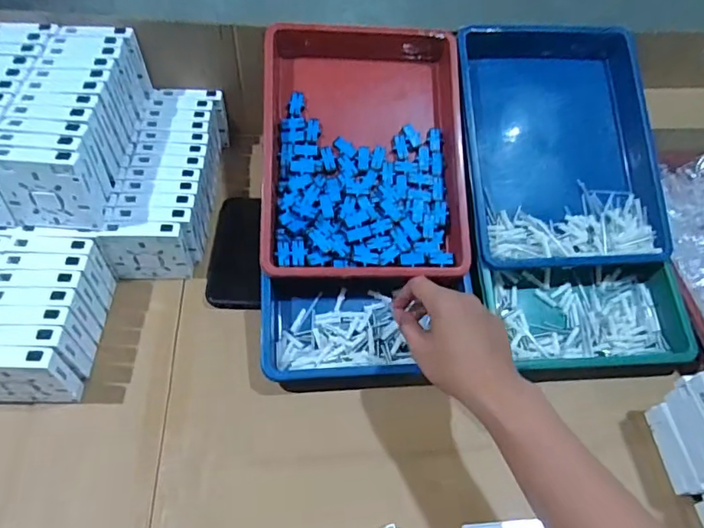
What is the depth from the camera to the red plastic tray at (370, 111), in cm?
59.2
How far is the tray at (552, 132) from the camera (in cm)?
62.2
